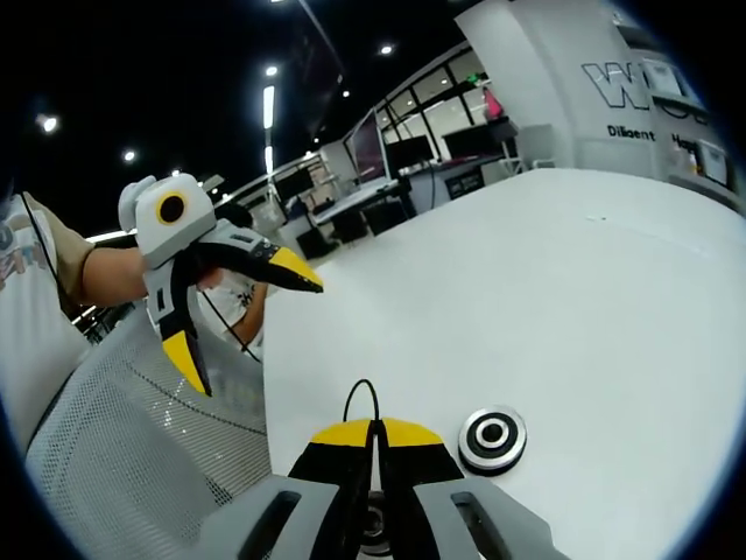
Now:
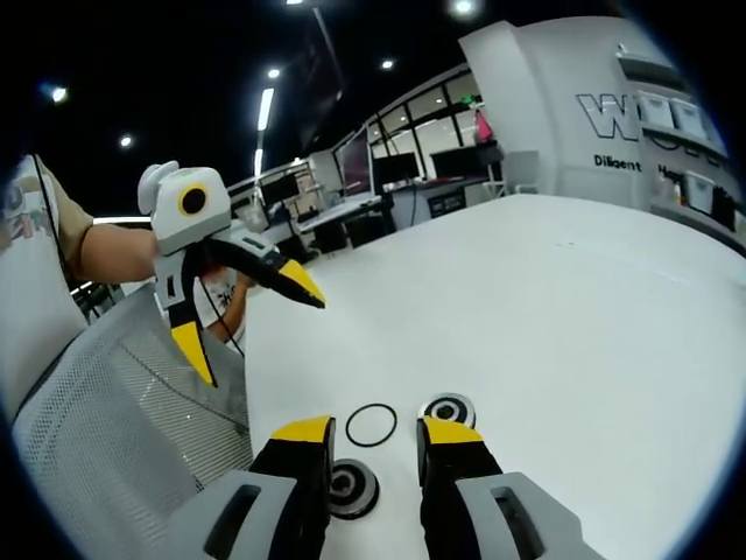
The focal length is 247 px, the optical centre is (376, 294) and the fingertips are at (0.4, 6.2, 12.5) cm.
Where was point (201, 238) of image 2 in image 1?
[187, 244]
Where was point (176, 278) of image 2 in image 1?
[166, 289]
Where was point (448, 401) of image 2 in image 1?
[495, 419]
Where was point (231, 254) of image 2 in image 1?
[223, 254]
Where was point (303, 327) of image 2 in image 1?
[323, 323]
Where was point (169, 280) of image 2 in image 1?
[159, 293]
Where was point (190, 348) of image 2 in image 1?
[181, 360]
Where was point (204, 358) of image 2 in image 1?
[195, 369]
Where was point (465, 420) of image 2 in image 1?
[516, 440]
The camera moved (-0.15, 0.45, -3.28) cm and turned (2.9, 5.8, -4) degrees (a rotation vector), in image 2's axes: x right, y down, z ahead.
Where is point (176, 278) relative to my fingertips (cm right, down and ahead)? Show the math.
In image 1: (166, 289)
Lens distortion: too large to triangulate
Estimated depth ~ 15.1 cm
Right of the camera ~ -16.2 cm
Down from the camera ~ -1.3 cm
Offset = (right, down, depth) - fingertips = (-16.2, -1.3, 15.1) - (0.4, 6.2, 12.5) = (-16.6, -7.5, 2.6) cm
If I closed now, would that point be between the fingertips? no
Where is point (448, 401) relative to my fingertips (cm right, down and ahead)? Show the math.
In image 1: (495, 419)
Lens distortion: too large to triangulate
Estimated depth ~ 16.1 cm
Right of the camera ~ 5.2 cm
Down from the camera ~ 7.8 cm
Offset = (right, down, depth) - fingertips = (5.2, 7.8, 16.1) - (0.4, 6.2, 12.5) = (4.8, 1.6, 3.6) cm
If I closed now, would that point be between the fingertips? no
